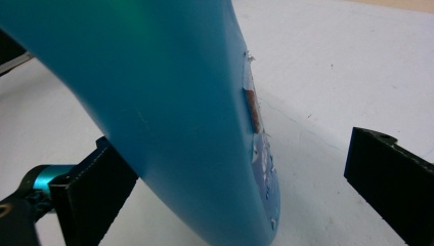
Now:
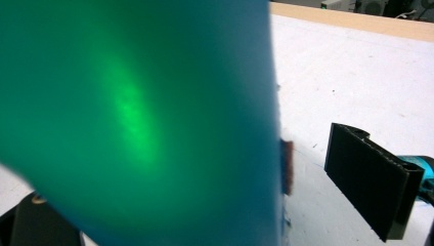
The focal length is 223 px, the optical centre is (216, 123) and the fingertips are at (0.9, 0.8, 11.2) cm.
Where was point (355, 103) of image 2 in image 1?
[351, 76]
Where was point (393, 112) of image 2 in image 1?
[386, 83]
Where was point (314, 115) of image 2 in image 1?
[312, 88]
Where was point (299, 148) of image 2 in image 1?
[295, 118]
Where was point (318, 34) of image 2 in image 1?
[323, 9]
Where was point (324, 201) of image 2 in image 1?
[313, 162]
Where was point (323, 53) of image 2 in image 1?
[326, 29]
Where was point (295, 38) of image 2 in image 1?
[300, 14]
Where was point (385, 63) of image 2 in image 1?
[386, 36]
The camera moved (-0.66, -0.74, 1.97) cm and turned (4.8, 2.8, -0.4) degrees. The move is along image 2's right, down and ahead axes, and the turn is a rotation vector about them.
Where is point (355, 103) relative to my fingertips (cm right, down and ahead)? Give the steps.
Same point in image 1: (351, 76)
Lens distortion: small
Without the rotation = (351, 76) rotated by (-4.8, -2.8, 0.4) degrees = (335, 97)
Disparity in x = 335 - 355 = -20 px
Pixels from centre = 335 - 216 = 119 px
Depth = (focal length * move right - pixels from centre * move ahead) / disparity = (223 * (-0.66) - 119 * 1.97) / (-20) = (-147.18 - 234.43) / (-20) = -381.61 / (-20) = 19.1 cm
Right of the camera ~ 12.1 cm
Down from the camera ~ -1.8 cm
From the fingertips = (right, down, depth) - fingertips = (12.1, -1.8, 19.1) - (0.9, 0.8, 11.2) = (11.2, -2.6, 7.9) cm
If I closed now, would that point be between the fingertips? no
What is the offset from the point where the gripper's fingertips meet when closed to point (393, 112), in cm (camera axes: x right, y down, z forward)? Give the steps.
Same point in image 1: (386, 83)
Lens distortion: small
Without the rotation = (386, 83) rotated by (-4.8, -2.8, 0.4) degrees = (368, 104)
Disparity in x = 368 - 393 = -25 px
Pixels from centre = 368 - 216 = 152 px
Depth = (focal length * move right - pixels from centre * move ahead) / disparity = (223 * (-0.66) - 152 * 1.97) / (-25) = (-147.18 - 299.44) / (-25) = -446.62 / (-25) = 17.9 cm
Right of the camera ~ 14.4 cm
Down from the camera ~ -0.9 cm
From the fingertips = (right, down, depth) - fingertips = (14.4, -0.9, 17.9) - (0.9, 0.8, 11.2) = (13.5, -1.7, 6.7) cm
If I closed now, would that point be between the fingertips? no
